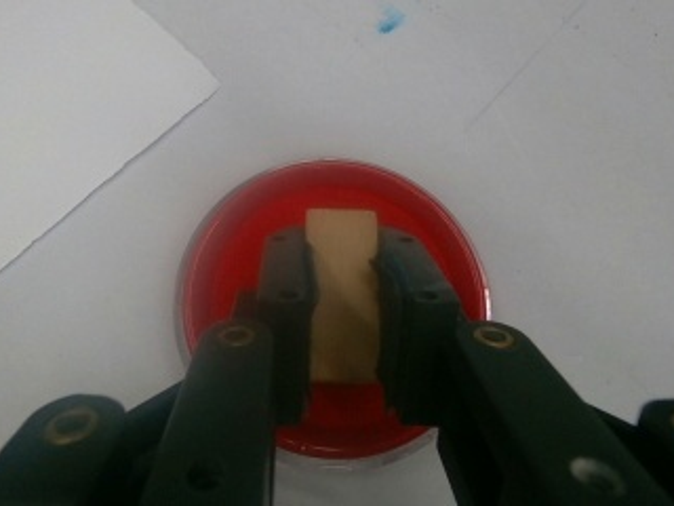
Check if the surface at [491, 53] is closer to camera than the tan block at [342, 294].
no
If I drew a straight line from the tan block at [342, 294] to the surface at [373, 270], how long would it be? A rough figure will do.
They're about 8 mm apart.
Depth estimate for the surface at [154, 205], please. A rough figure will do.
The surface at [154, 205] sits about 132 mm away.
What depth would a depth sensor at the camera report for the surface at [607, 110]? A rough figure will do.
About 161 mm.
If I drew a straight line from the surface at [491, 53] to the surface at [154, 205], how long would it be? A rough figure will do.
Close to 125 mm.
For the surface at [380, 49] and the surface at [430, 222], whose distance to the camera is larger?
The farther one is the surface at [380, 49].
Does the surface at [373, 270] fall at a range of less than 140 mm from the camera?
yes
What's the depth of the surface at [559, 441] in this frame? A rough figure will do.
Looks like 54 mm.
